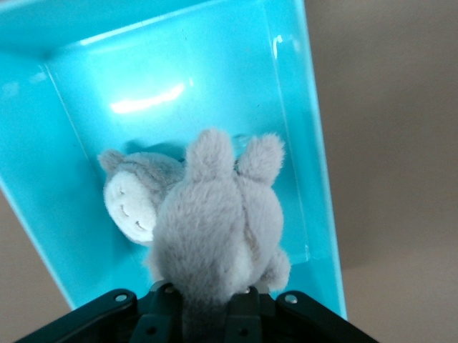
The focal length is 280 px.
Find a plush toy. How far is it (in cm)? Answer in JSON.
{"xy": [140, 179], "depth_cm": 24.0}
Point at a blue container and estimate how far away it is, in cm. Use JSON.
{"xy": [129, 76], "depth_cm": 27.5}
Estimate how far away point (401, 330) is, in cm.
38.2
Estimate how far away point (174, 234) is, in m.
0.121
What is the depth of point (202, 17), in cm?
25.4
